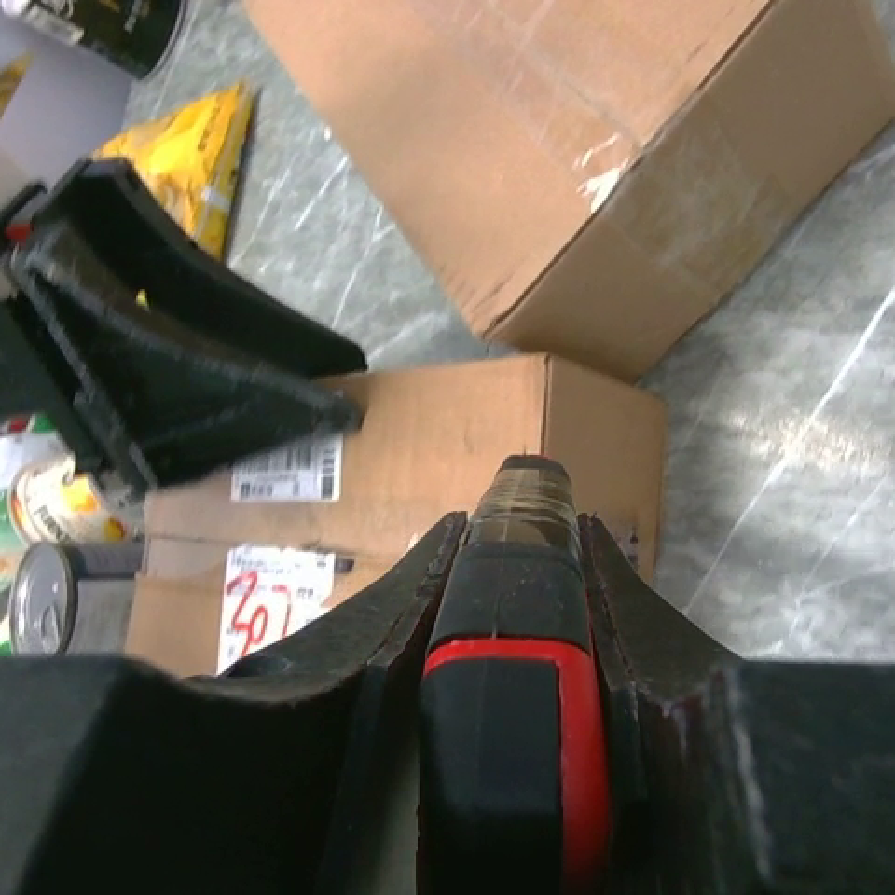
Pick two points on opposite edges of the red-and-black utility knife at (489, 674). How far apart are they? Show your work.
Real span ≈ 1.9 cm
Edges: (424, 674), (595, 674)
Apparent span = 595 − 424 = 171 px
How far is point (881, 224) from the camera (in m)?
0.28
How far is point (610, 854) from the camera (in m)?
0.07
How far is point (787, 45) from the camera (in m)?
0.22
